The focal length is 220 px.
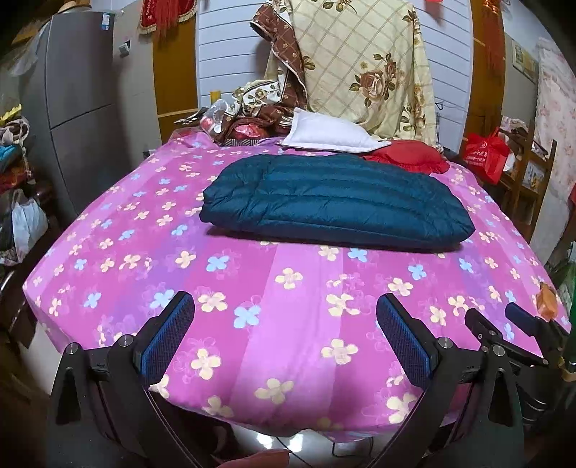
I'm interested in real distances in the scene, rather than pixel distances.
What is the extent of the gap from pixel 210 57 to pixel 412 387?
1619 millimetres

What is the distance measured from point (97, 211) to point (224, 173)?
45.2cm

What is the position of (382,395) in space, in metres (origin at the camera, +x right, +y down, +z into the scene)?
(0.112, 0.184, 0.189)

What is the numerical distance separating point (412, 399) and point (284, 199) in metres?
0.363

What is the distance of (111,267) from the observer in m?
0.329

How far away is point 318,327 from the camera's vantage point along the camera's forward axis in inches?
10.55

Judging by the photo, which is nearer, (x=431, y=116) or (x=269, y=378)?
(x=269, y=378)

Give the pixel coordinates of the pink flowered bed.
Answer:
(281, 299)

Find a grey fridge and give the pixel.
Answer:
(83, 108)

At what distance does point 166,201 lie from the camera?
51.7 centimetres

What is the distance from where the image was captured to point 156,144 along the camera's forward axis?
1363 mm

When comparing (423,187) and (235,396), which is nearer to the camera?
(235,396)

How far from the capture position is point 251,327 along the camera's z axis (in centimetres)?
26.7

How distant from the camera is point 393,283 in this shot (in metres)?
0.324

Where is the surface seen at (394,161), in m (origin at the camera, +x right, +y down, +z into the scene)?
(0.399, -0.271, 0.710)

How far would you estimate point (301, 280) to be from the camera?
33.0 cm

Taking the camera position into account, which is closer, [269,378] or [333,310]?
[269,378]

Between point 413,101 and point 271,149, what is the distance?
80.0cm

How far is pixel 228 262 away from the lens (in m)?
0.358
